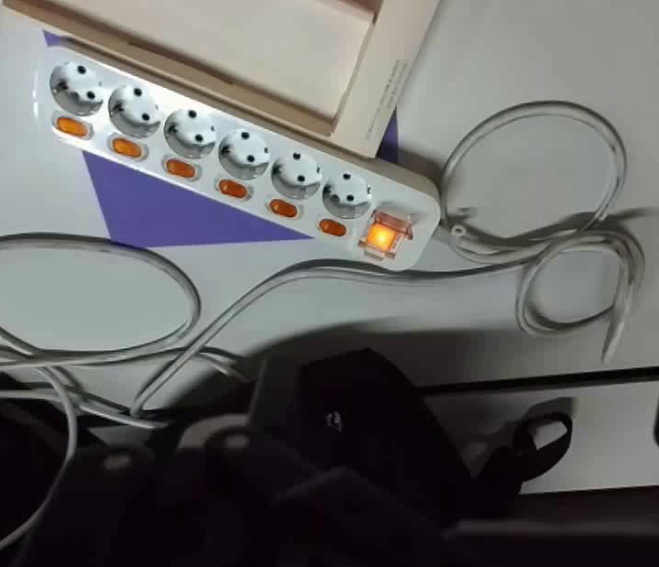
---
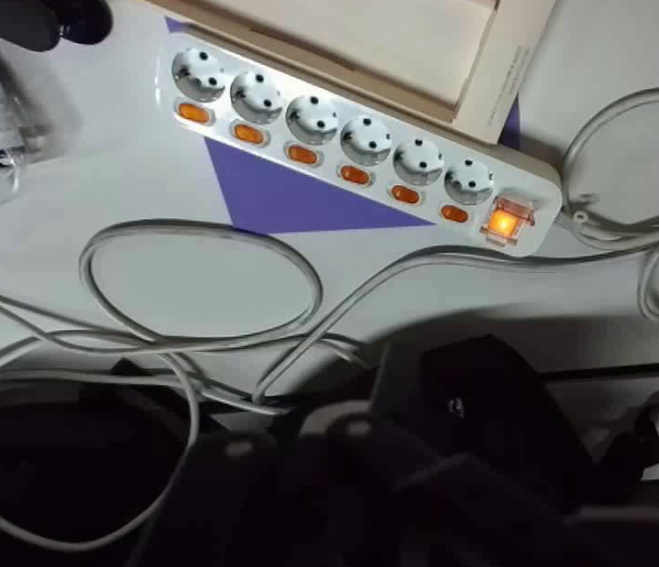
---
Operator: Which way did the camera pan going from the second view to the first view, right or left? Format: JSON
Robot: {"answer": "right"}
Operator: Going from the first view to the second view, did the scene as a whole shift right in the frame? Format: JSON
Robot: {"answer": "yes"}
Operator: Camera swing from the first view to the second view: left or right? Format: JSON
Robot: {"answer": "left"}
